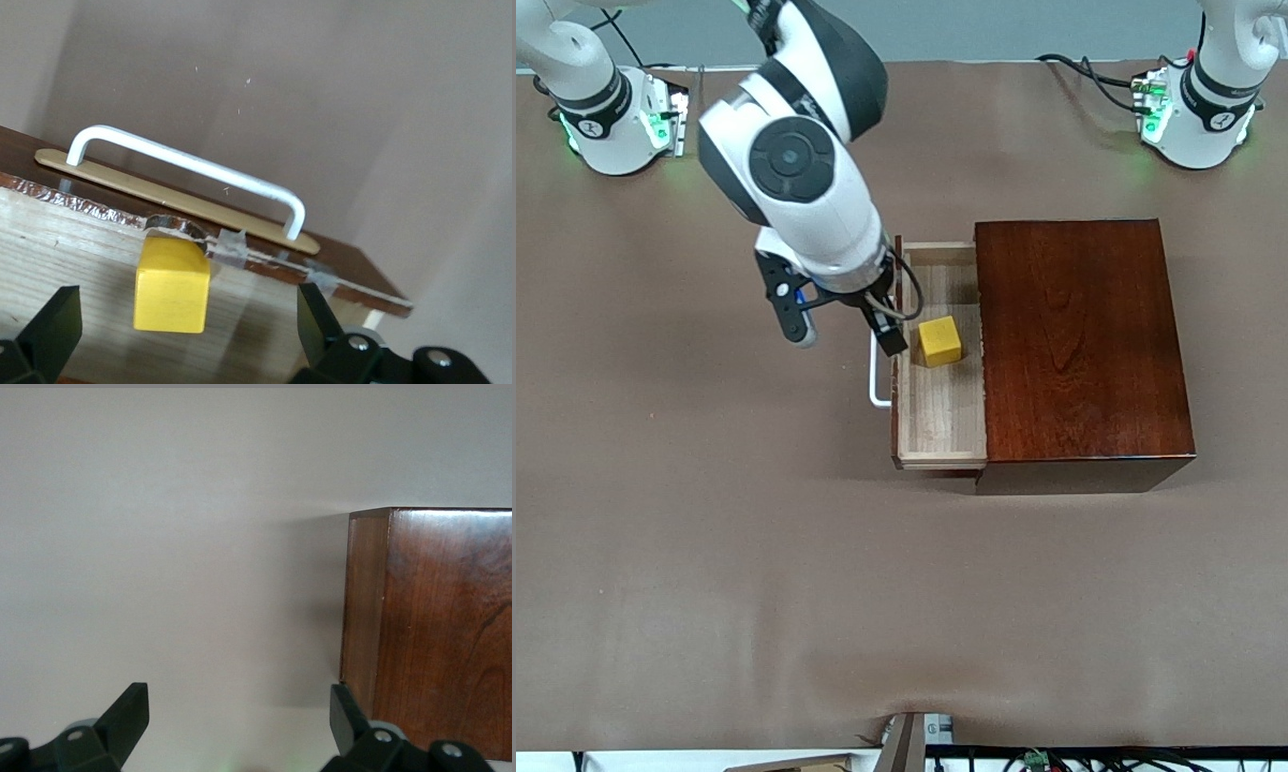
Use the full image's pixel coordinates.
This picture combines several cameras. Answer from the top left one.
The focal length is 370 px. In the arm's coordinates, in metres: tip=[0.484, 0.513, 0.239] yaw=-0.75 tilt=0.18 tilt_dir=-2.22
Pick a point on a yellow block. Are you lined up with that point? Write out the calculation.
Yellow block: pixel (173, 286)
Going straight down, the gripper lands at: (193, 216)
Error right in the picture ~ -0.014 m
Error up in the picture ~ -0.046 m
Picture right, in the arm's axes = (cos(yaw), sin(yaw)) = (cos(-0.75), sin(-0.75)) = (0.732, -0.682)
Picture up, in the arm's axes = (-sin(yaw), cos(yaw)) = (0.682, 0.732)
Move = error right * picture right + error up * picture up = -0.014 * (0.732, -0.682) + (-0.046) * (0.682, 0.732) = (-0.042, -0.024) m
Target = tip + move = (0.484, 0.513) + (-0.042, -0.024) = (0.442, 0.489) m
Distance to move = sqrt((-0.042)**2 + (-0.024)**2) = 0.048 m
Lined up (within 0.02 m)? 0.048 >= 0.02, so no
